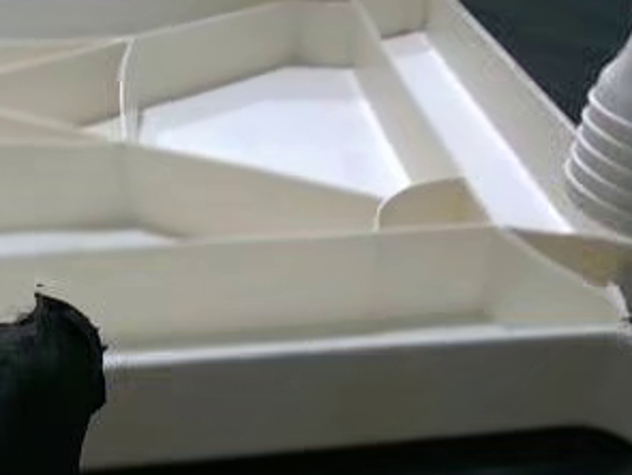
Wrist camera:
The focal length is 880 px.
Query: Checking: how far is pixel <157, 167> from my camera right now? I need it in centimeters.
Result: 28.1
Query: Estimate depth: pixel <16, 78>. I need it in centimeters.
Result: 36.1
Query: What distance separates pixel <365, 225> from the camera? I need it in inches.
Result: 10.7
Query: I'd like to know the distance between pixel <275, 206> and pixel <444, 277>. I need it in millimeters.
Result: 62
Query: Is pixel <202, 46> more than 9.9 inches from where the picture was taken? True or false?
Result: true
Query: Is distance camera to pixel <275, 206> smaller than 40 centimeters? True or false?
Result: true
